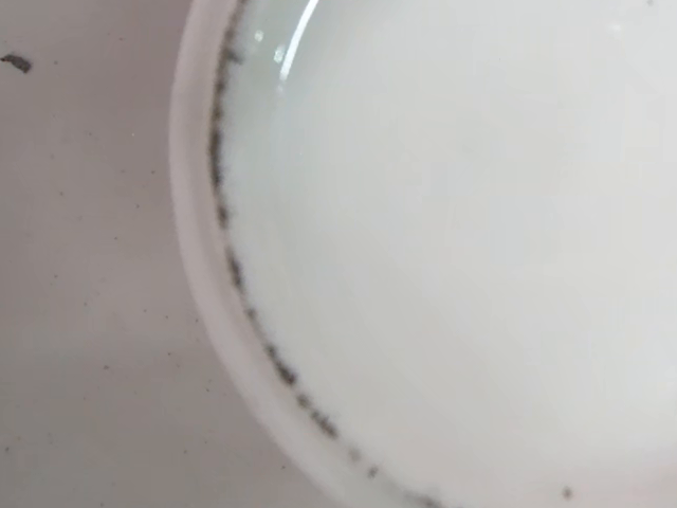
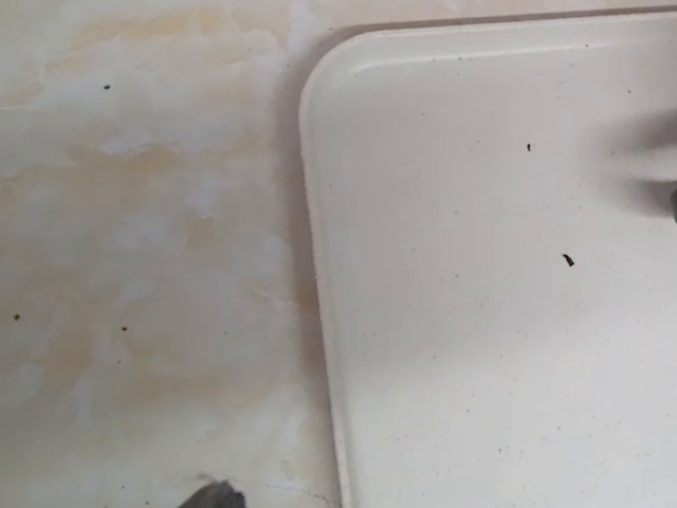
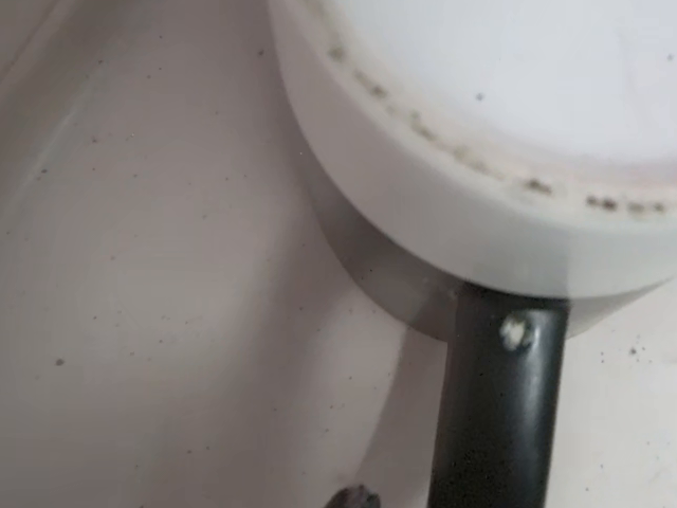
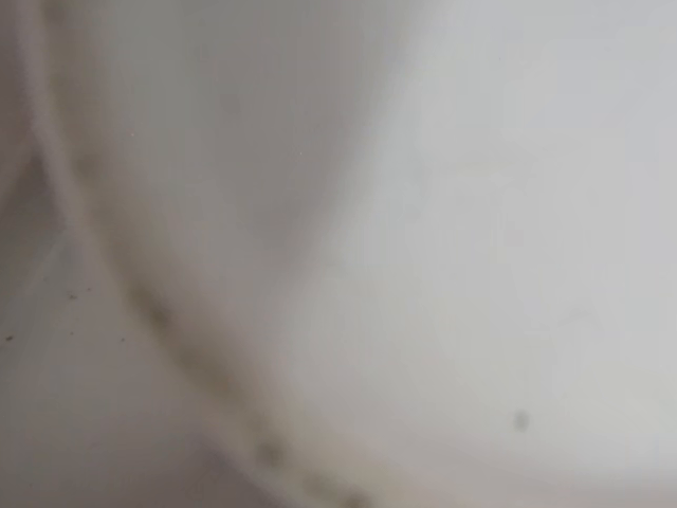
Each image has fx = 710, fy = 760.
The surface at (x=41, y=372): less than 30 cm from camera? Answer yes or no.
yes
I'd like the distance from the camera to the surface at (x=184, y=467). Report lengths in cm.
roughly 14.0 cm
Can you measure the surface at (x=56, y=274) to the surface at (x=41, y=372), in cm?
roughly 1.5 cm
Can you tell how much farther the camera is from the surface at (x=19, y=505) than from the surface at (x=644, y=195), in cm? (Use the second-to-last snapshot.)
roughly 10.6 cm
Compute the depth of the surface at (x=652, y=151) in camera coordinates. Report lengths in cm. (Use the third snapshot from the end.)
roughly 29.0 cm
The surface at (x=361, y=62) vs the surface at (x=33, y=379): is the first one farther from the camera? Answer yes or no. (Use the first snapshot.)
no
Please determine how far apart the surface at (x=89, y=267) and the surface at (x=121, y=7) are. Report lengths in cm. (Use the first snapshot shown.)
roughly 4.8 cm
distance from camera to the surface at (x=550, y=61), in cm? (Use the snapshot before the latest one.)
roughly 5.9 cm
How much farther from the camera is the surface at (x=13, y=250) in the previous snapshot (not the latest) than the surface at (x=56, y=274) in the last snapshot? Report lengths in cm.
2.4 cm
